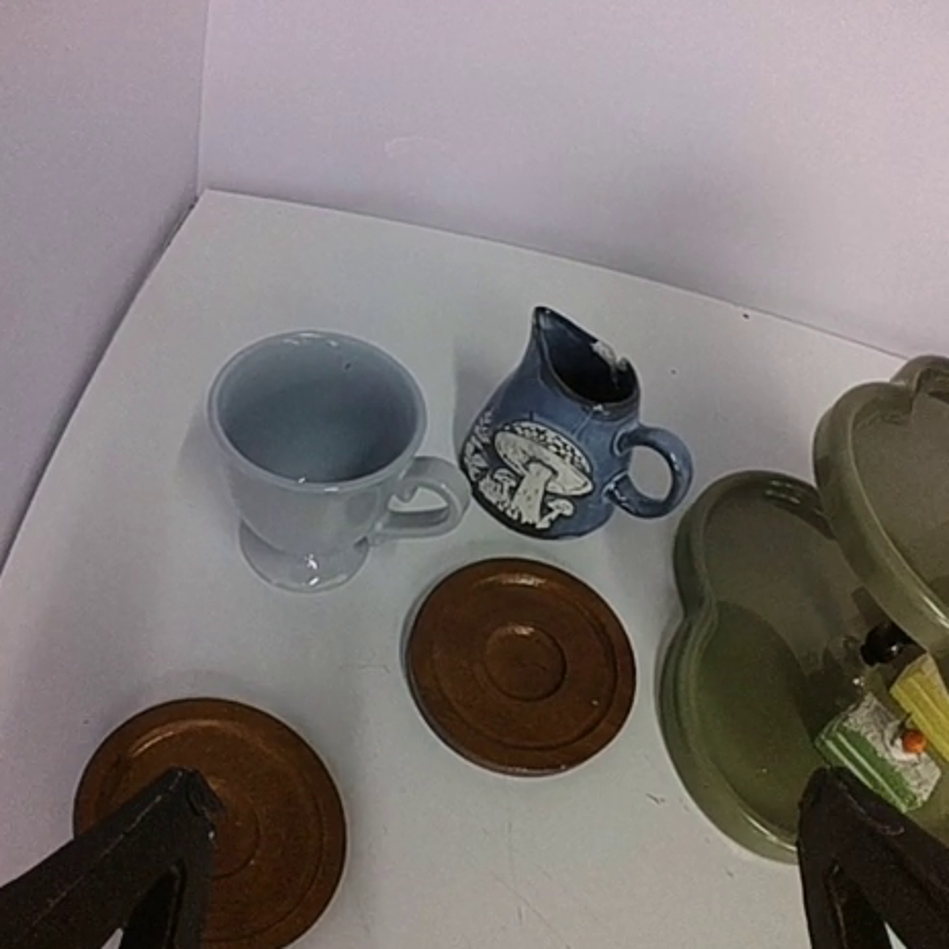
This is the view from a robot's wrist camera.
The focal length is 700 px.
Suppose the stand near (776, 655) gets bumped rightward in the photo. Does that move it toward the centre?
A. no
B. yes
A
Would turning the camera left reduce the error in centring the white mug?
A. no
B. yes
B
If the stand near (776, 655) were knocked straight sideways toward the closer of the photo's left and right edges, which edge would it head for, right or left?
A. left
B. right
B
